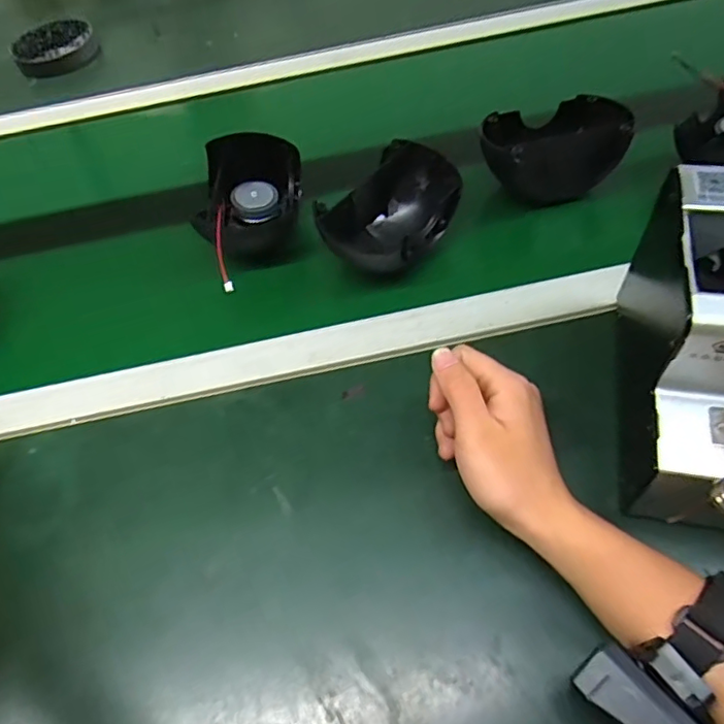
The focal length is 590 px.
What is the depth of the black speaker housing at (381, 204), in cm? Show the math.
Edges: (336, 256), (453, 164)
Actual size ≈ 13.4 cm
Size in the image = √((453 - 336)² + (256 - 164)²) = 149 px
Depth = focal length · actual size / size in the image = 590 · 13.4 / 149 = 53.1 cm
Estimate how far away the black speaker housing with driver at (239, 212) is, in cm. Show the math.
Edges: (261, 132), (230, 293)
Actual size ≈ 15.5 cm
Size in the image = √((261 - 230)² + (293 - 132)²) = 164 px
Depth = focal length · actual size / size in the image = 590 · 15.5 / 164 = 55.8 cm
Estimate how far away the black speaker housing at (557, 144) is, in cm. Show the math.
Edges: (484, 159), (634, 128)
Actual size ≈ 14.3 cm
Size in the image = √((634 - 484)² + (159 - 128)²) = 153 px
Depth = focal length · actual size / size in the image = 590 · 14.3 / 153 = 55.1 cm
